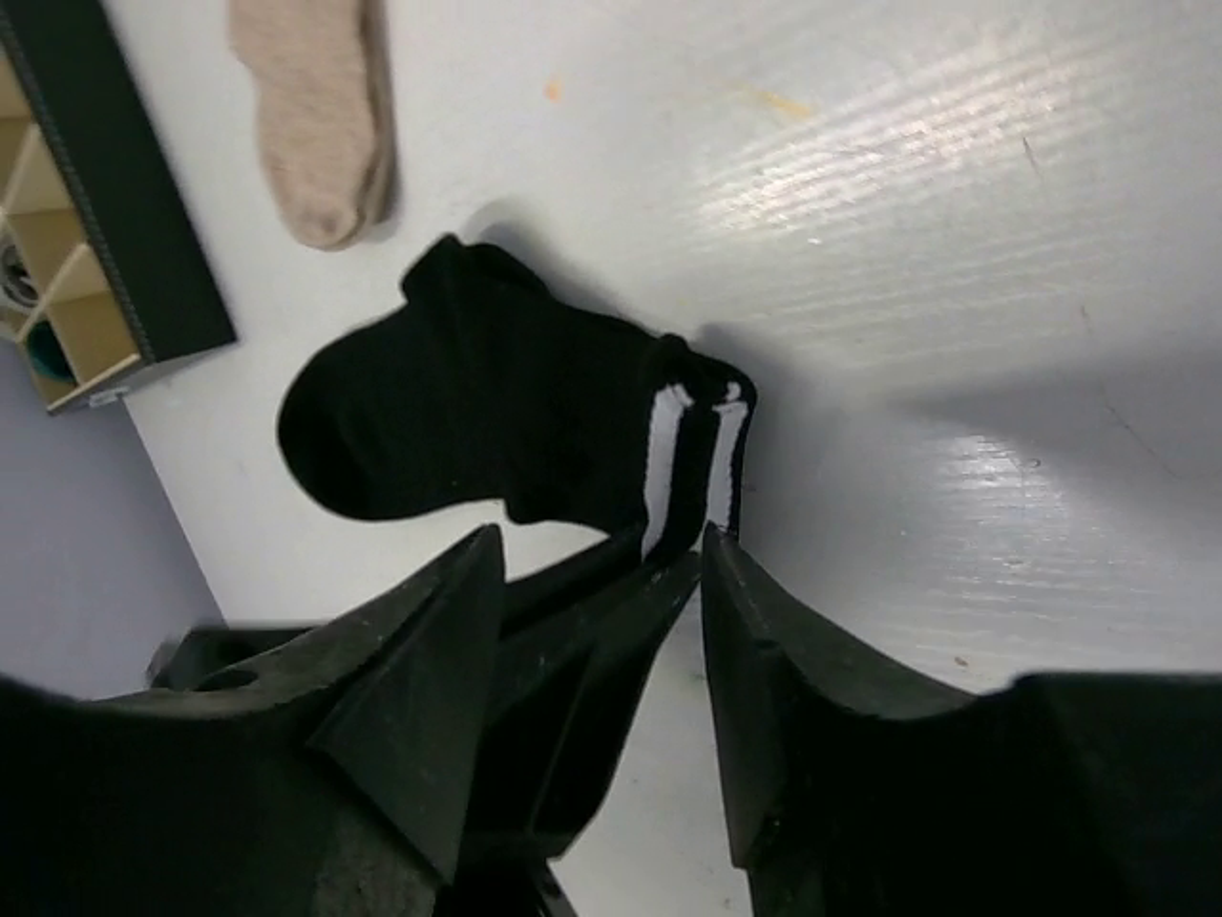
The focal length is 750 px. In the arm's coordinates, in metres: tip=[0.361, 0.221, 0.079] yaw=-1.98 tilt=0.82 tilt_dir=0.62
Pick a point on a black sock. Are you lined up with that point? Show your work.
Black sock: pixel (493, 390)
Going straight down, the gripper lands at: (784, 438)
Gap right in the picture ~ -0.101 m
Gap up in the picture ~ -0.012 m (as if seen from straight overhead; perspective puts the point's pixel above the landing spot)
Picture right, in the arm's axes = (cos(yaw), sin(yaw)) = (cos(-1.98), sin(-1.98)) = (-0.398, -0.917)
Picture up, in the arm's axes = (-sin(yaw), cos(yaw)) = (0.917, -0.398)
Move = gap right * picture right + gap up * picture up = -0.101 * (-0.398, -0.917) + (-0.012) * (0.917, -0.398) = (0.029, 0.097) m
Target = tip + move = (0.361, 0.221) + (0.029, 0.097) = (0.390, 0.318) m
Distance to move = sqrt(0.029**2 + 0.097**2) = 0.101 m
Lined up (within 0.02 m)? 0.101 >= 0.02, so no
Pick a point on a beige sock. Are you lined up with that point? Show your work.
Beige sock: pixel (312, 52)
Going straight down, the gripper lands at: (784, 438)
Gap right in the picture ~ -0.186 m
Gap up in the picture ~ 0.088 m
Picture right, in the arm's axes = (cos(yaw), sin(yaw)) = (cos(-1.98), sin(-1.98)) = (-0.398, -0.917)
Picture up, in the arm's axes = (-sin(yaw), cos(yaw)) = (0.917, -0.398)
Move = gap right * picture right + gap up * picture up = -0.186 * (-0.398, -0.917) + 0.088 * (0.917, -0.398) = (0.155, 0.136) m
Target = tip + move = (0.361, 0.221) + (0.155, 0.136) = (0.516, 0.357) m
Distance to move = sqrt(0.155**2 + 0.136**2) = 0.206 m
Lined up (within 0.02 m)? 0.206 >= 0.02, so no
